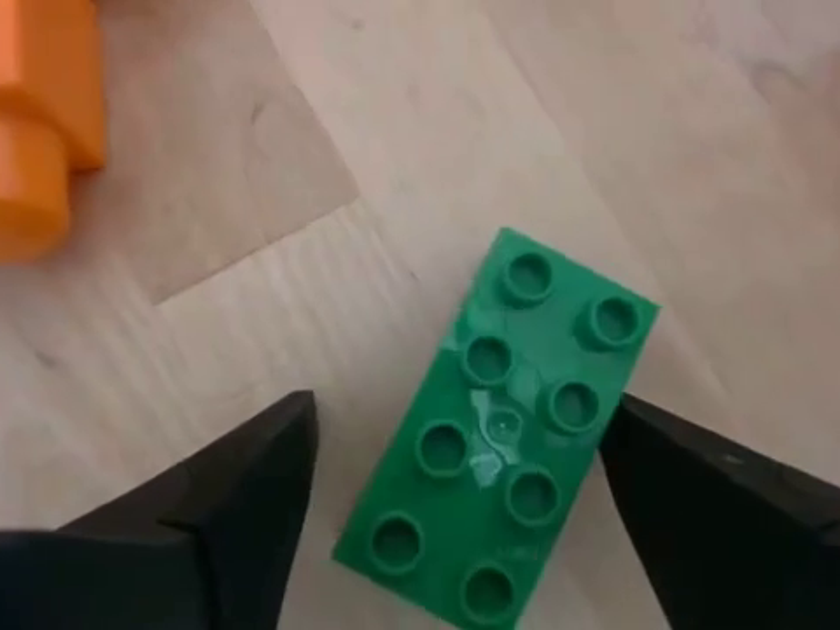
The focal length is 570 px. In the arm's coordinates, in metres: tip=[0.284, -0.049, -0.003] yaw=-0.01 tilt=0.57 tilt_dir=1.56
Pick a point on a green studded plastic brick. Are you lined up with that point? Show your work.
Green studded plastic brick: at (464, 501)
Going straight down, the gripper lands at: (454, 416)
Gap right in the image ≈ -0.001 m
Gap up in the image ≈ -0.013 m
Image right, in the arm's axes = (cos(yaw), sin(yaw)) = (cos(-0.01), sin(-0.01)) = (1.000, -0.010)
Image up, in the arm's axes = (-sin(yaw), cos(yaw)) = (0.010, 1.000)
Move = gap right * image right + gap up * image up = -0.001 * (1.000, -0.010) + (-0.013) * (0.010, 1.000) = (-0.001, -0.013) m
Goal = tip + move = (0.284, -0.049) + (-0.001, -0.013) = (0.283, -0.062) m
Length of the move = sqrt((-0.001)^2 + (-0.013)^2) = 0.013 m
Lined up (within 0.02 m)? 0.013 < 0.02, so yes
